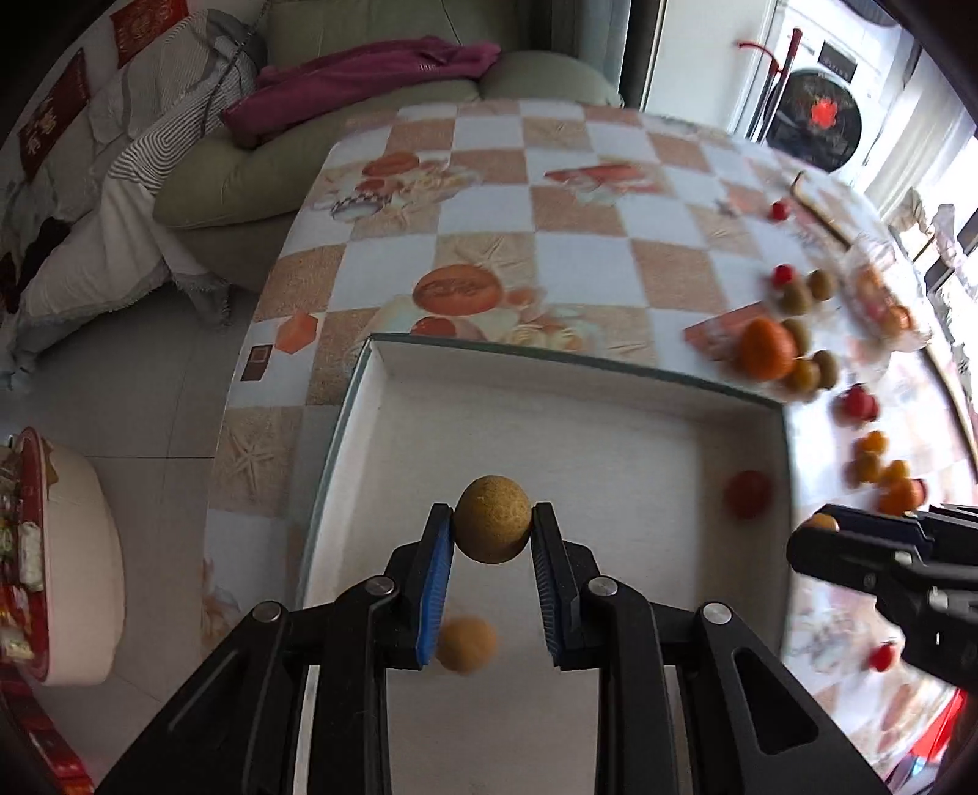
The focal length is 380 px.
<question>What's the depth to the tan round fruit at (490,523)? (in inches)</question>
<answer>4.2</answer>
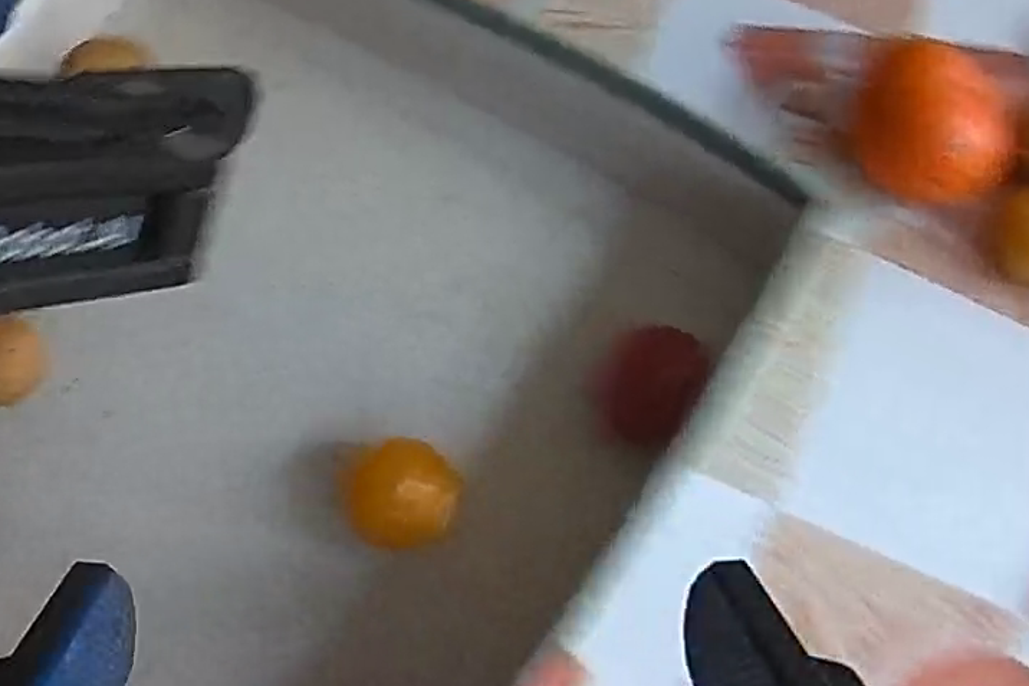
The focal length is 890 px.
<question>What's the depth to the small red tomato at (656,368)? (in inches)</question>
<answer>7.0</answer>
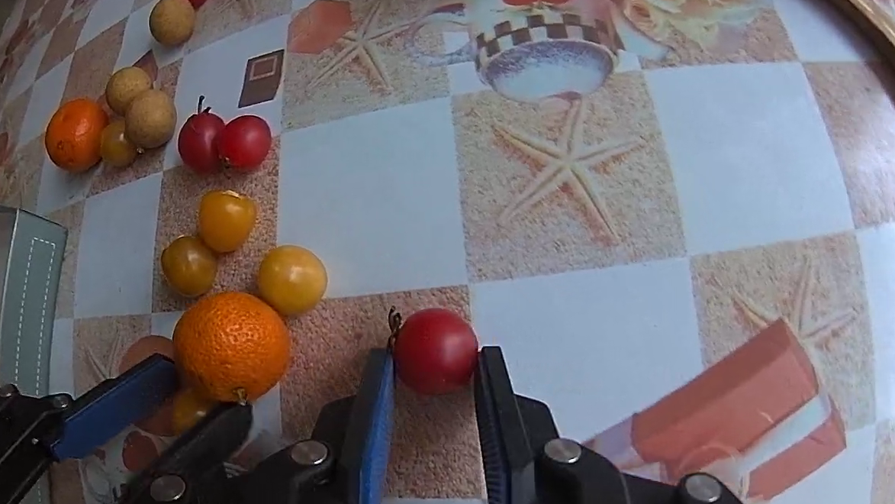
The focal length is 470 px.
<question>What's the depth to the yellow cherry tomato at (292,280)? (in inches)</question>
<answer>5.3</answer>
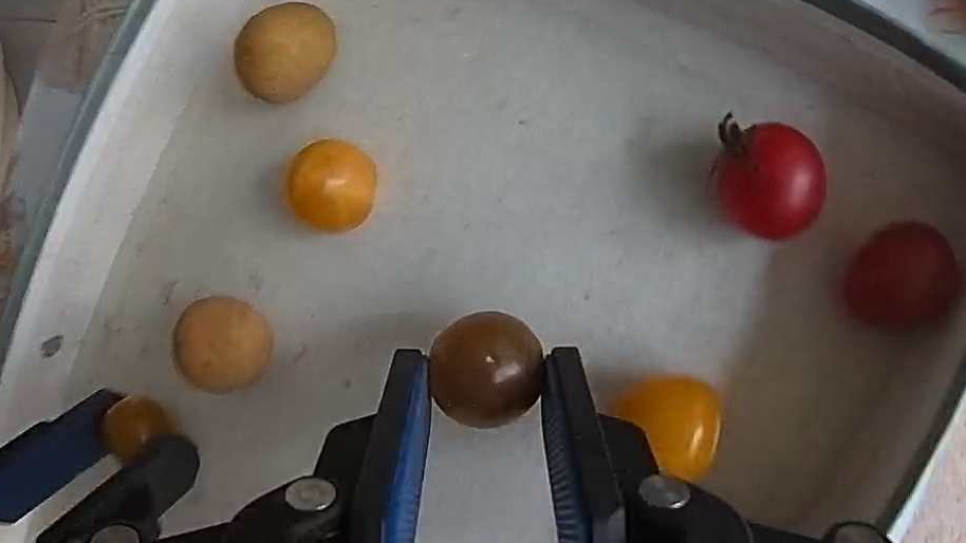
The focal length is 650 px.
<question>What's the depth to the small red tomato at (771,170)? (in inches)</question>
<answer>4.3</answer>
